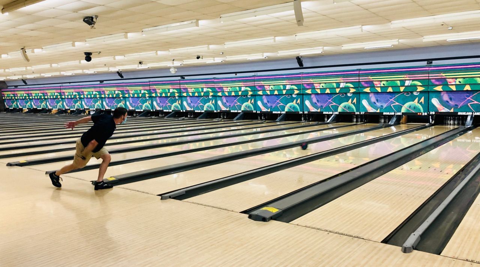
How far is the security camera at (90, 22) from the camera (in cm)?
787.5
